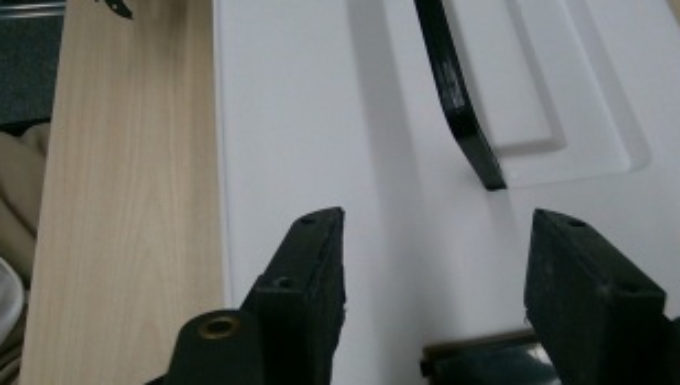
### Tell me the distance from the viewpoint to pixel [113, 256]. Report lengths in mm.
Approximately 306 millimeters.

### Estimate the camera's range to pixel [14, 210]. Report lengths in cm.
That's 41.9 centimeters.

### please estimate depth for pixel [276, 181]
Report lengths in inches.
Roughly 6.5 inches from the viewpoint.

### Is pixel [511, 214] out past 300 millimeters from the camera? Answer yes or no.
No.

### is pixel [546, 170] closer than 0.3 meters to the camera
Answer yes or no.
Yes.

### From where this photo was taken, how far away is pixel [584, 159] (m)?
0.169 meters from the camera.

